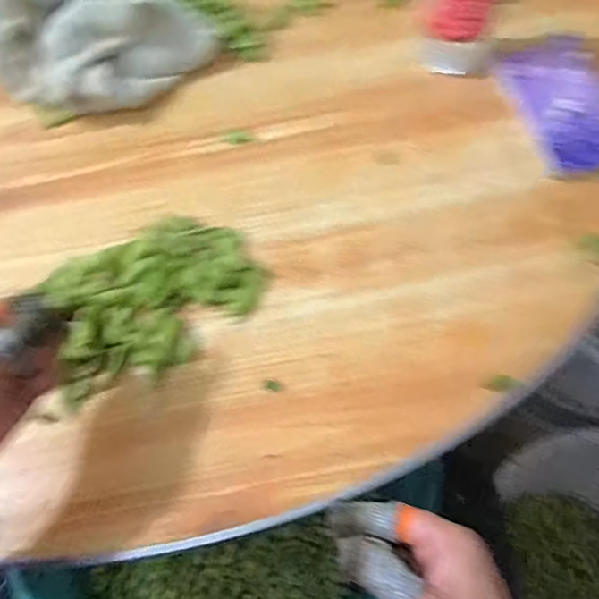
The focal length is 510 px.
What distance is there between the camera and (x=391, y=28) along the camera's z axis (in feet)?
1.94

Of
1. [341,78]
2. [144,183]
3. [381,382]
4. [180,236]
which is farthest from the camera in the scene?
[341,78]

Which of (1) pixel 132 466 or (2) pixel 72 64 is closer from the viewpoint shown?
(1) pixel 132 466

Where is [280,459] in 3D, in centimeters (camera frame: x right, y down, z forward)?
(-1.4, 11.3, 35.1)

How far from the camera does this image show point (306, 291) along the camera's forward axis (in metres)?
0.42

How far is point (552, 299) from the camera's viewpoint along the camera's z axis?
40.7 centimetres

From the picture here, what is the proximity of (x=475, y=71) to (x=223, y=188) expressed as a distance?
284 mm

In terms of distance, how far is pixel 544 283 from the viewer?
41.9 cm

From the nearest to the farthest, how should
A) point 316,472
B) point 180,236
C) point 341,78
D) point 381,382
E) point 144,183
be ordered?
point 316,472 → point 381,382 → point 180,236 → point 144,183 → point 341,78

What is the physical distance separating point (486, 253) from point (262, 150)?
0.23 metres

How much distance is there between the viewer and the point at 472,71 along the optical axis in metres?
0.55

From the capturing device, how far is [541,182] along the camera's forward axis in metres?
0.47

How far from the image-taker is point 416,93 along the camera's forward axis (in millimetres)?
544

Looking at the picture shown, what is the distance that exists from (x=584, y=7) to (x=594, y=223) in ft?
0.93

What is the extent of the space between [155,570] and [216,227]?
1.086 feet

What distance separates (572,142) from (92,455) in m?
0.48

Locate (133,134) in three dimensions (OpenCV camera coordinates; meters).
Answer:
(-0.169, -0.165, 0.519)

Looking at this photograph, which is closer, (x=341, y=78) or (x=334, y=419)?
(x=334, y=419)

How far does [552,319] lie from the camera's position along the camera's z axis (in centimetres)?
39.8

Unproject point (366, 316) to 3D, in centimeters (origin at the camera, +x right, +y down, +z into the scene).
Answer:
(5.2, 1.5, 41.3)

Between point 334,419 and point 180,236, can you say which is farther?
point 180,236

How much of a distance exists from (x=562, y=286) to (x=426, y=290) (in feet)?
0.33

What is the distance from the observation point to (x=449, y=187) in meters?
0.48
